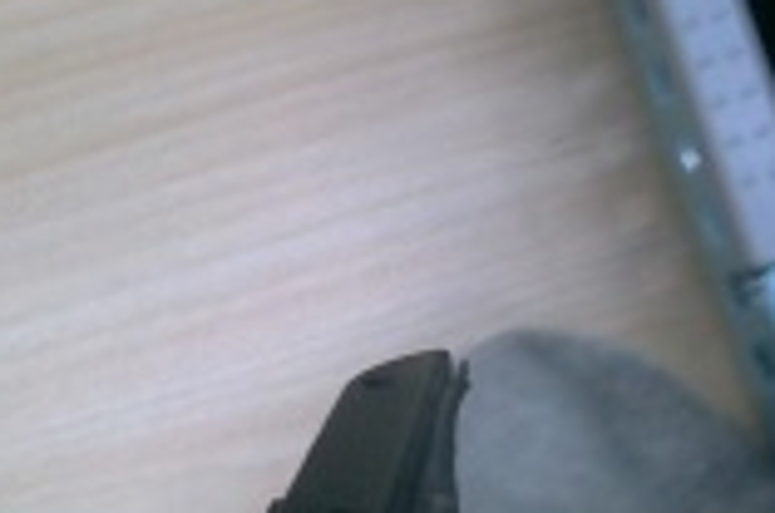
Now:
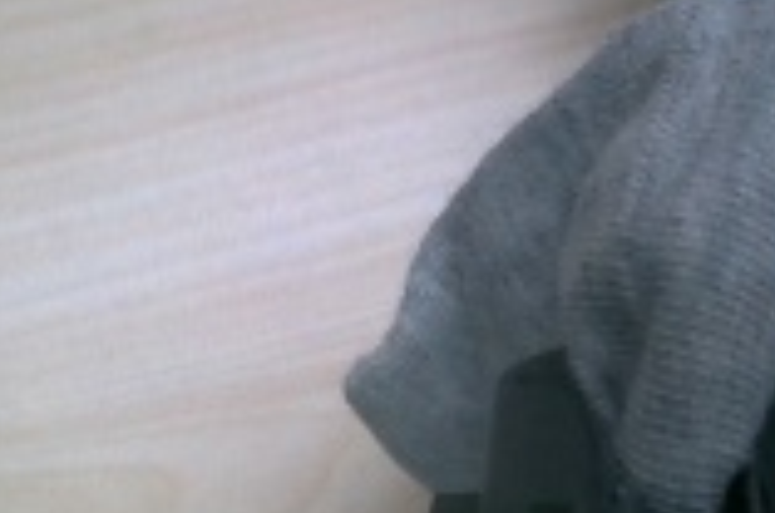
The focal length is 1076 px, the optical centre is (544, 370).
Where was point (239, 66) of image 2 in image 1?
[143, 89]
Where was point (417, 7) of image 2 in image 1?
[337, 19]
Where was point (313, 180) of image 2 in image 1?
[228, 208]
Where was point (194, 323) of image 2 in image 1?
[99, 371]
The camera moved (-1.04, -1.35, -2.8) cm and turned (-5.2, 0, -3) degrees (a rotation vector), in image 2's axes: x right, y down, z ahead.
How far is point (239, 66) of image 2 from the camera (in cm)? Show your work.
Match in image 1: (143, 89)
Lens distortion: small
Corrected for the turn = (143, 89) rotated by (5.2, 0, 3) degrees = (149, -40)
Shift in y = -40 − 66 = -106 px
Pixels from centre = -40 − 370 = -410 px
Depth = (focal length × move down − pixels from centre × move ahead) / shift = (1076 × (-1.35) − (-410) × (-2.8)) / (-106) = (-1452.6 − 1148) / (-106) = -2600.6 / (-106) = 24.5 cm
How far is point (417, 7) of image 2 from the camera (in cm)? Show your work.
Match in image 1: (337, 19)
Lens distortion: small
Corrected for the turn = (337, 19) rotated by (5.2, 0, 3) degrees = (352, -104)
Shift in y = -104 − 7 = -111 px
Pixels from centre = -104 − 370 = -474 px
Depth = (focal length × move down − pixels from centre × move ahead) / shift = (1076 × (-1.35) − (-474) × (-2.8)) / (-111) = (-1452.6 − 1327.2) / (-111) = -2779.8 / (-111) = 25.0 cm
